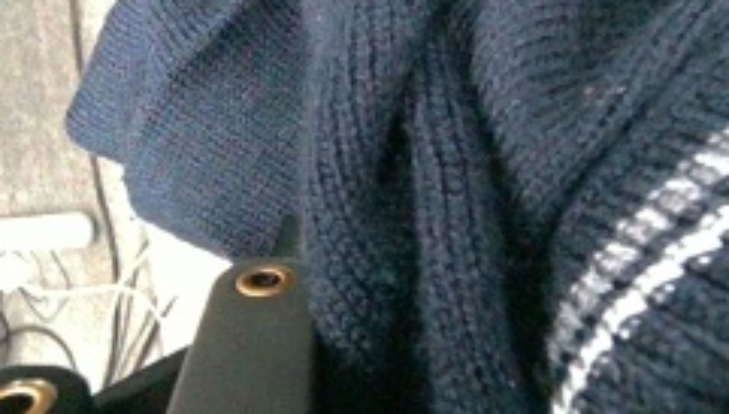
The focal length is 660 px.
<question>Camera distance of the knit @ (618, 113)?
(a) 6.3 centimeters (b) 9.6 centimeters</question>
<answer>a</answer>
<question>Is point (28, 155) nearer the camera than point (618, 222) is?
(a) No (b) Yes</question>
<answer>a</answer>
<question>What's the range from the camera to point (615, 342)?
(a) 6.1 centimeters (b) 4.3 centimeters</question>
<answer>a</answer>
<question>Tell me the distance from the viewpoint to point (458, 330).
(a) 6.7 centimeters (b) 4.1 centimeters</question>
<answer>a</answer>
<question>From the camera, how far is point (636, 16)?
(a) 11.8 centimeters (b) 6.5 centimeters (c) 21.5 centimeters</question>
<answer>b</answer>
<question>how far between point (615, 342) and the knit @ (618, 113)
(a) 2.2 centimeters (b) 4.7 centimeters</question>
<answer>a</answer>
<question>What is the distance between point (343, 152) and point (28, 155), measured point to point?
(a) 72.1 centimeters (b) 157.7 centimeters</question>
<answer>b</answer>
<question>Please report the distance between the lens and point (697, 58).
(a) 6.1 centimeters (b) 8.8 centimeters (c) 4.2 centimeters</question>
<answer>a</answer>
